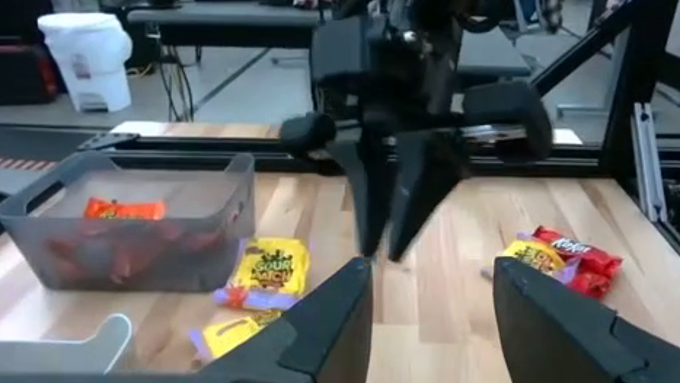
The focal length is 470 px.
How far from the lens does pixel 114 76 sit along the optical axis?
354.2cm

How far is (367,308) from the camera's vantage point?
89 mm

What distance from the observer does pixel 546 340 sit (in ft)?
0.245

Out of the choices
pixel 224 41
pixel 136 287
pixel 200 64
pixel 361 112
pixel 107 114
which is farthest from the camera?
pixel 200 64

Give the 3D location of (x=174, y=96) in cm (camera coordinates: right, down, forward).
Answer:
(-39.7, -22.9, 118.9)

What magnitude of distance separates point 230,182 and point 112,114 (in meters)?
3.378

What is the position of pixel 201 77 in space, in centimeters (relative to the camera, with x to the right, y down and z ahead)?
(-113.2, -94.2, 405.6)

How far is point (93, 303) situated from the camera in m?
0.437

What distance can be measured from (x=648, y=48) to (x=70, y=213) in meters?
0.664

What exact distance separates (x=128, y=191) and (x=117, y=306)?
0.172m

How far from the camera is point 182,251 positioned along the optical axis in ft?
1.382

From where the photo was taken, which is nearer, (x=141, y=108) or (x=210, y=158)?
(x=210, y=158)

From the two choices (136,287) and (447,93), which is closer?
(447,93)

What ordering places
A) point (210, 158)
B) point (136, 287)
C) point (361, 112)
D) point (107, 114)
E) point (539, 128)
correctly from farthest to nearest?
point (107, 114) → point (210, 158) → point (136, 287) → point (361, 112) → point (539, 128)

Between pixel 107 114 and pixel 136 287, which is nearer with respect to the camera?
pixel 136 287

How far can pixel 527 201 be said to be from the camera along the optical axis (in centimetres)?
56.2

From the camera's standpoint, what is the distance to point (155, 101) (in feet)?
12.037

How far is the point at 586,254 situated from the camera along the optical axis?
16.99 inches

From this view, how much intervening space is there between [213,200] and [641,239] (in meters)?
0.473

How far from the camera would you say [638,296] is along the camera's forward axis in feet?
1.315

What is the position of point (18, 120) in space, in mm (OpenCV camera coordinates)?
(-2154, -481, 3412)

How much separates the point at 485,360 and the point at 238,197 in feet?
0.861

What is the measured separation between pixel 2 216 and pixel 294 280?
24.5cm
